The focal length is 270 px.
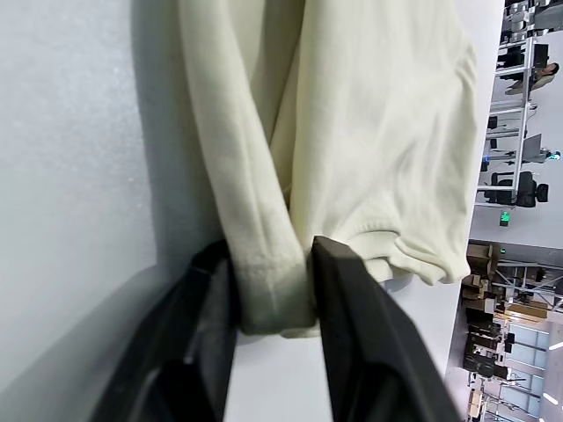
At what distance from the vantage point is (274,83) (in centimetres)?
8.4

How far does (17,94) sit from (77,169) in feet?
0.056

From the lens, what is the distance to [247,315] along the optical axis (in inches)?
3.14

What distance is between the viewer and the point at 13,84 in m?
0.051

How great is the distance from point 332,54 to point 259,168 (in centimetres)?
4.5

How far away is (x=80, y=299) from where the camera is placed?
65 millimetres

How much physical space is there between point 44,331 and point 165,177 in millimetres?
45

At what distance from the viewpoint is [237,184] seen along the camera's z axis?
0.234 feet

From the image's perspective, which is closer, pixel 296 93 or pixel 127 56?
pixel 127 56

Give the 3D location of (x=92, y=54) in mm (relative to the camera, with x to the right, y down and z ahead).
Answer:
(-42, -38, 59)

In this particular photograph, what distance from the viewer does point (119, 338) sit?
7.1 centimetres

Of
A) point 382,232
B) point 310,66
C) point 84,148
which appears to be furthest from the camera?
point 382,232

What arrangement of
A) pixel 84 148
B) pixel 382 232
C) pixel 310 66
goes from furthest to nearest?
pixel 382 232
pixel 310 66
pixel 84 148

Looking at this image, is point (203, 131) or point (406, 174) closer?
point (203, 131)

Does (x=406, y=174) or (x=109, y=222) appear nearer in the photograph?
(x=109, y=222)

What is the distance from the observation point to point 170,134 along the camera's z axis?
71 millimetres

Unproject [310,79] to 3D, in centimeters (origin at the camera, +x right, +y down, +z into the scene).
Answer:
(0.9, -4.5, 8.3)

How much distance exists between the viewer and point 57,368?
0.063 metres

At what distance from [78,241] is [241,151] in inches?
1.74

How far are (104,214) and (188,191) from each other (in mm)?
21

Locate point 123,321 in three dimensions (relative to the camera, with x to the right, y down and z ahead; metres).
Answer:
(-0.042, 0.026, 0.071)

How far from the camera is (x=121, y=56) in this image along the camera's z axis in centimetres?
6.3
